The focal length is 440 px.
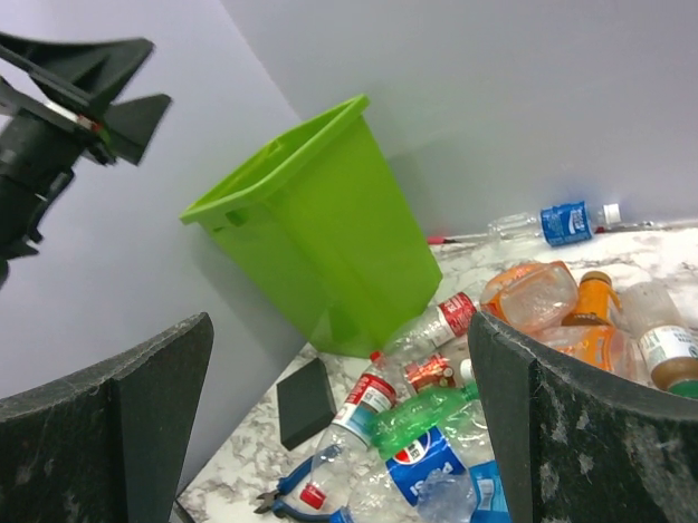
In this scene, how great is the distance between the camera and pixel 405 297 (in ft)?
2.560

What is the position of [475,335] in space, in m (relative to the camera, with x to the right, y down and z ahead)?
(0.040, 0.024, 0.139)

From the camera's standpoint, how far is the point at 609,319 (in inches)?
20.44

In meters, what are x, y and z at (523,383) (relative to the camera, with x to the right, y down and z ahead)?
(0.040, 0.028, 0.098)

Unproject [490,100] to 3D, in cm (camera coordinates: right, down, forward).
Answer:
(23.4, -26.5, 71.7)

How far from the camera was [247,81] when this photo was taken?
0.942m

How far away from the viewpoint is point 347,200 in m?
0.687

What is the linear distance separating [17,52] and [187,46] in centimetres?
59.8

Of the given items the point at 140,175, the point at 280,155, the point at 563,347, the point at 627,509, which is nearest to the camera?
the point at 627,509

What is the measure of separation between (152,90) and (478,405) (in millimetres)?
778

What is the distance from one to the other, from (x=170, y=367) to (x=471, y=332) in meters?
0.092

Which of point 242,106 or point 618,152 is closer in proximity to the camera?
point 618,152

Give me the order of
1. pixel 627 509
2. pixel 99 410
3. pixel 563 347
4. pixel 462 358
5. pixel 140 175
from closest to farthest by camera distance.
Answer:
pixel 627 509
pixel 99 410
pixel 563 347
pixel 462 358
pixel 140 175

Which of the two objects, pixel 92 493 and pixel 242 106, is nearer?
pixel 92 493

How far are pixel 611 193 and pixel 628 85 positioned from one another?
178mm

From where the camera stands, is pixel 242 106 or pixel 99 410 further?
pixel 242 106

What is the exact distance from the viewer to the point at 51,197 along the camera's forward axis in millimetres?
383

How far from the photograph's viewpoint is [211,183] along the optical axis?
0.883 metres

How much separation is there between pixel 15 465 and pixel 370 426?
22.61 inches

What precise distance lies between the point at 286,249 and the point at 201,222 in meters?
0.174

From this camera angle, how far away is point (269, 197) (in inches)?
23.34

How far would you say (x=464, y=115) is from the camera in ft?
2.510

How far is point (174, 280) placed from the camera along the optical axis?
0.831 m
